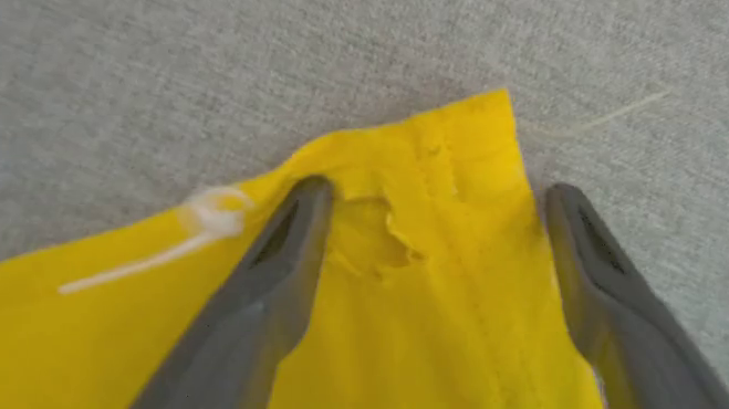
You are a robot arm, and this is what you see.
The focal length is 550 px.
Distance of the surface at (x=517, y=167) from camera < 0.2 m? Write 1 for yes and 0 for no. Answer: 1
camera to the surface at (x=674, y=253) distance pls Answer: About 0.106 m.
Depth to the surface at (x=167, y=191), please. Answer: Depth: 0.098 m.
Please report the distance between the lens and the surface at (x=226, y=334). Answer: It's about 0.074 m away.
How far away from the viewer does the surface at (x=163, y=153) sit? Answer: About 0.098 m.
